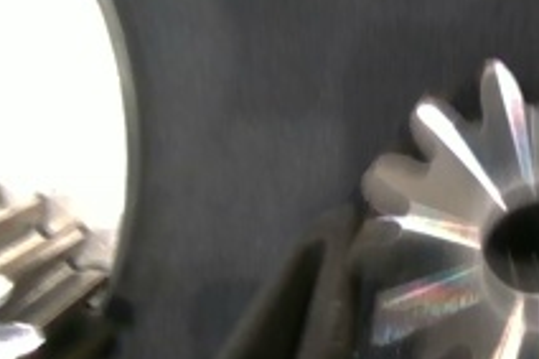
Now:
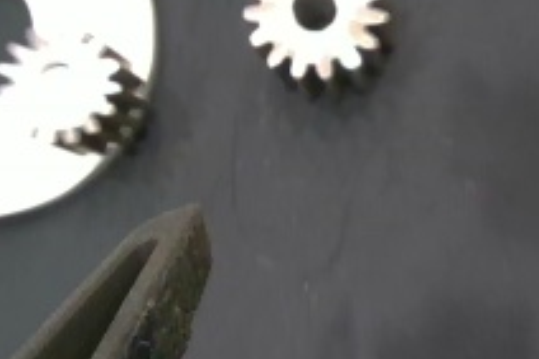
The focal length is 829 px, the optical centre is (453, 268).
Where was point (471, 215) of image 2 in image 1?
out of view
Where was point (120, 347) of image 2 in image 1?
on the gripper
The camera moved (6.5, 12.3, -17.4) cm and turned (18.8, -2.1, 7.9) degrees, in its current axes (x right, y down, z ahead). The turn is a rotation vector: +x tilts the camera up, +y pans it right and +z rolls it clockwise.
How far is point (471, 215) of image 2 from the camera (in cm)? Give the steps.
Same point in image 1: out of view, so can't triangulate
Estimated depth ≈ 31.1 cm
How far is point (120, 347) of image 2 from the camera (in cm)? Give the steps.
Same point in image 1: it moves with the camera, so can't triangulate
Estimated depth ≈ 9.5 cm
